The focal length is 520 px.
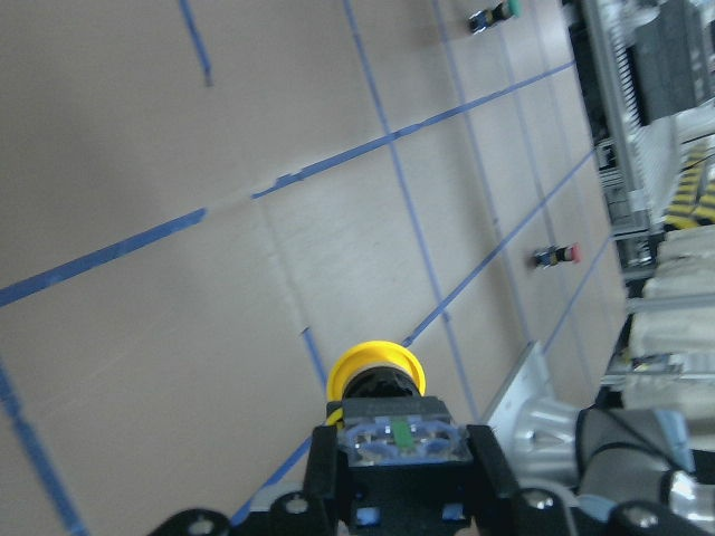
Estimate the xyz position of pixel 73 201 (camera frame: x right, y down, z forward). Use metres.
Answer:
(-0.218, -0.050, 0.390)

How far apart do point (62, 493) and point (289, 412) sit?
21.3 centimetres

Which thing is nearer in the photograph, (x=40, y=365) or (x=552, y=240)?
(x=40, y=365)

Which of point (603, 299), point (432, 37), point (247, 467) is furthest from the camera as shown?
point (603, 299)

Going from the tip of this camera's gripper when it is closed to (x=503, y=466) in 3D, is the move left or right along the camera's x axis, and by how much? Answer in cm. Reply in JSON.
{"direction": "right", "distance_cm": 2.4}

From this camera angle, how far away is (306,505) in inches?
4.40

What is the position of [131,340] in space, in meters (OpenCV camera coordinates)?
(-0.184, 0.058, 0.412)

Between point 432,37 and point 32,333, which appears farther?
point 432,37

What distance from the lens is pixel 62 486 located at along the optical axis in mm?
362

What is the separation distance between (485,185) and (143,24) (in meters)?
0.596

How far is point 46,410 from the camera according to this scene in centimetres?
36.3

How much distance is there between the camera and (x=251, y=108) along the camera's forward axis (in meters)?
0.524

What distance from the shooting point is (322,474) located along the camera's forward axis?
127mm

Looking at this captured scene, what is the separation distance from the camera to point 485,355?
0.825 metres

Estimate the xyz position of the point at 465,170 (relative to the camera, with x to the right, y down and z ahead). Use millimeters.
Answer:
(167, -157, 838)

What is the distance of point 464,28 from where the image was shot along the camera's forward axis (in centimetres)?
89.4

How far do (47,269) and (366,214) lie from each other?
1.198 feet

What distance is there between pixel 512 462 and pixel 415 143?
0.511 meters

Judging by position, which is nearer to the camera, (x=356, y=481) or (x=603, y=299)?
(x=356, y=481)

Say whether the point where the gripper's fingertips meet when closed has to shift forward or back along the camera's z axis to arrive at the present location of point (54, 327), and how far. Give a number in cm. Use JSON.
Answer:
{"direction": "forward", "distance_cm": 21.2}

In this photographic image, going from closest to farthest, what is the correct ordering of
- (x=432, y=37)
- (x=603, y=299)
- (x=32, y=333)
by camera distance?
(x=32, y=333) < (x=432, y=37) < (x=603, y=299)

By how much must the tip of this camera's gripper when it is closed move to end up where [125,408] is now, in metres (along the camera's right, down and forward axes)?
(-0.197, 0.052, 0.243)

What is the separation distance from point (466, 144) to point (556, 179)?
0.388 meters

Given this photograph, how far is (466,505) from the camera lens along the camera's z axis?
13.3 centimetres

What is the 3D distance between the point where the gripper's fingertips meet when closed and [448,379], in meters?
0.600

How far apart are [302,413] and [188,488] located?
0.446 ft

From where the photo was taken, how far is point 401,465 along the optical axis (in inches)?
4.96
